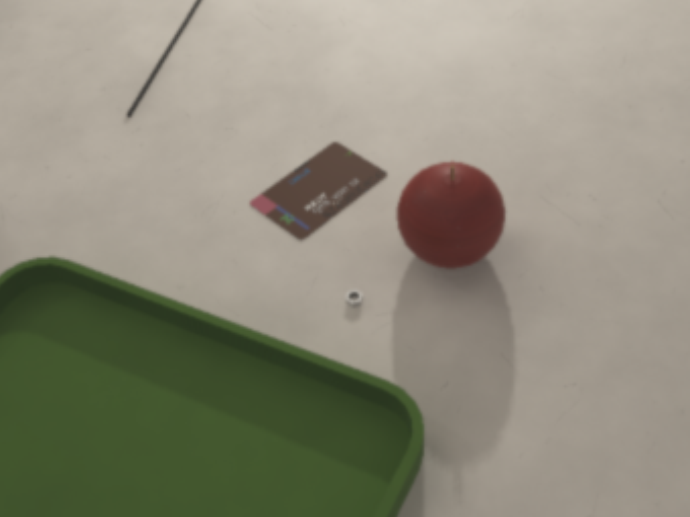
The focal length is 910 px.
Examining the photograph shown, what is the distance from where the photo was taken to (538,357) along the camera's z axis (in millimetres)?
534

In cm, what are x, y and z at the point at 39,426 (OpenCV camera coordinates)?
(-17.4, 9.6, 51.9)

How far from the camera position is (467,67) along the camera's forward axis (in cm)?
72.0

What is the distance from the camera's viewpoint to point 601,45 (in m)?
0.729

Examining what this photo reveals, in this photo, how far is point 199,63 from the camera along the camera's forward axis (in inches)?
29.31

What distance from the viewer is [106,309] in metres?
0.574

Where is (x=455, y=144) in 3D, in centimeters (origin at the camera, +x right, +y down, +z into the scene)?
(8.0, -8.2, 66.1)

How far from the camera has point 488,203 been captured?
545mm

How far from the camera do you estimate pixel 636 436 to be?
497mm

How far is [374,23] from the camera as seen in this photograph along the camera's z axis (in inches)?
30.23

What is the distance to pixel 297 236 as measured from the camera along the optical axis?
1.999ft

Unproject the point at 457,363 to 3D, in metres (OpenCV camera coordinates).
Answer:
(0.066, 0.062, 0.535)
